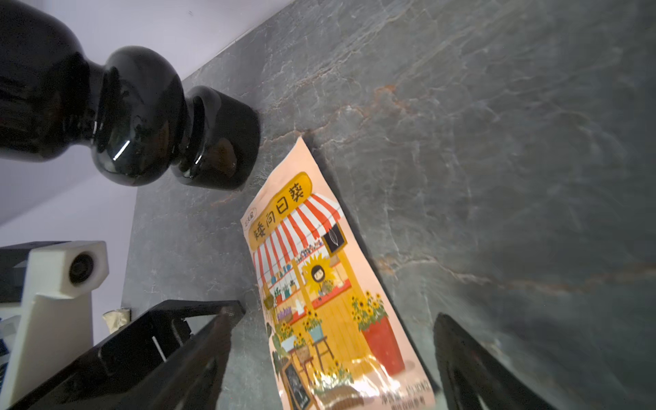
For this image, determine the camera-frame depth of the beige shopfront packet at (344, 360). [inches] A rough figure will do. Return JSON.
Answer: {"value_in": 6}
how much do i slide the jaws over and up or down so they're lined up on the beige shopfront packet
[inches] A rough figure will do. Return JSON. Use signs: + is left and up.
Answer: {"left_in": 0, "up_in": -2}
